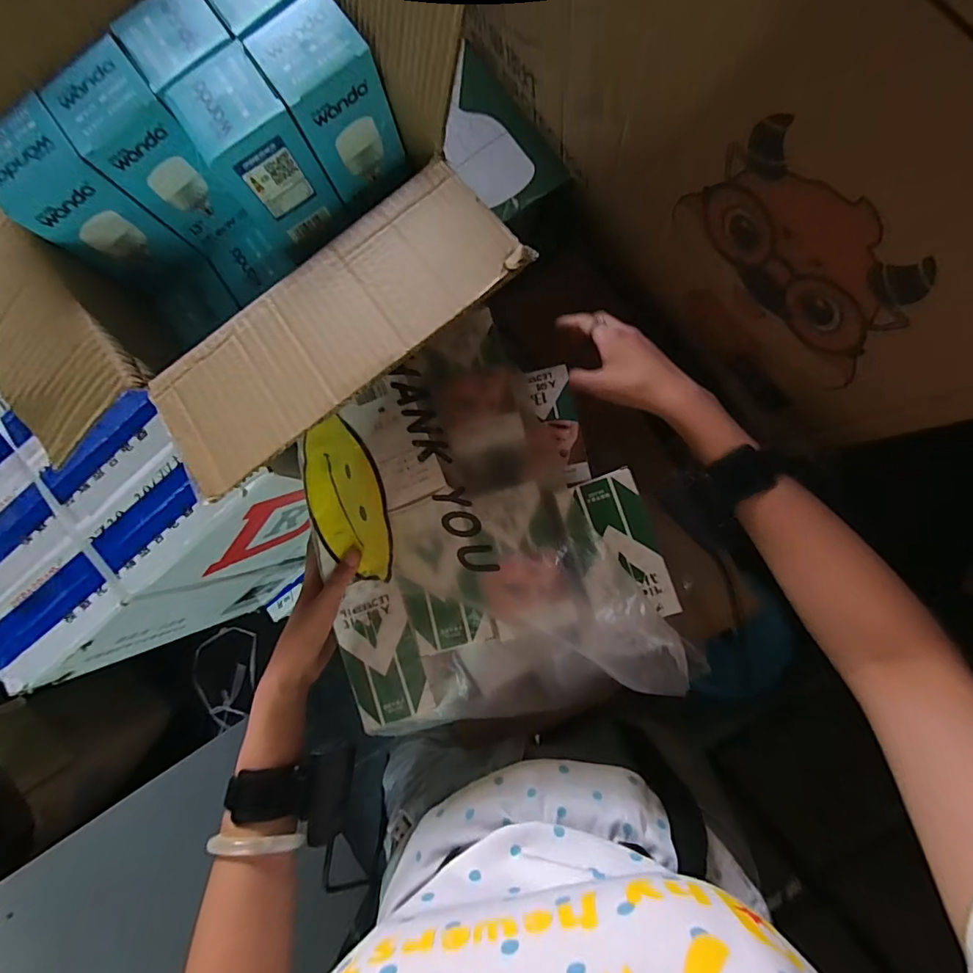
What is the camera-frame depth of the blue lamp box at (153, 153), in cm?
41.9
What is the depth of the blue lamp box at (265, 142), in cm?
40.7
